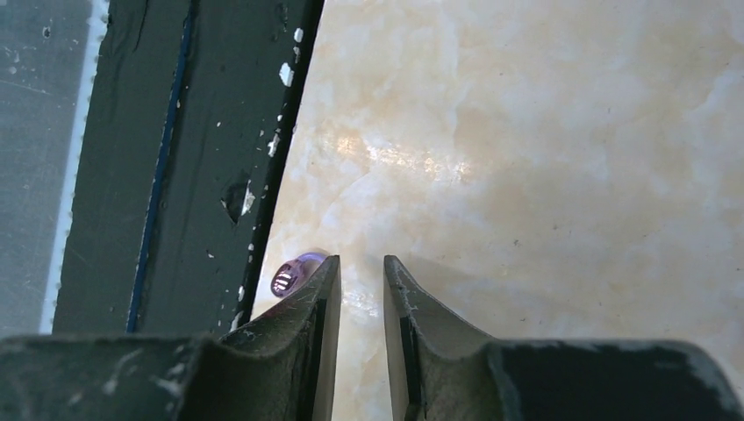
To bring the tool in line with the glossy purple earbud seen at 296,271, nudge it left.
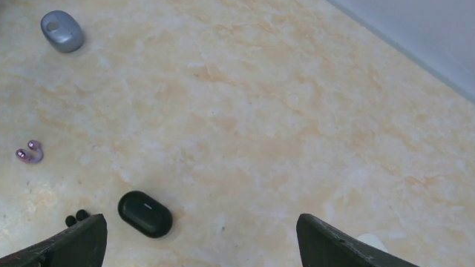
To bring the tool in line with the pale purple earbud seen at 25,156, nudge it left.
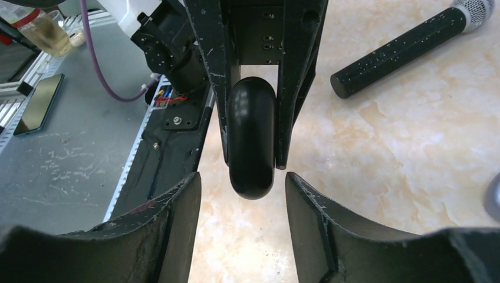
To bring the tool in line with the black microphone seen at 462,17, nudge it right.
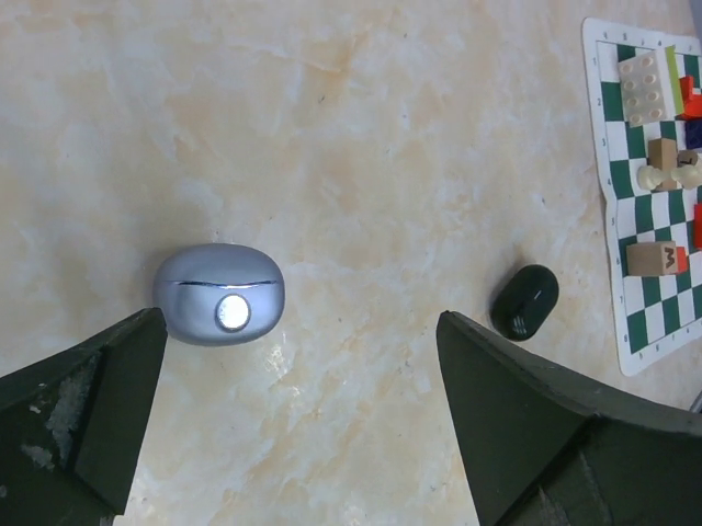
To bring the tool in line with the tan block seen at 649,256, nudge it right.
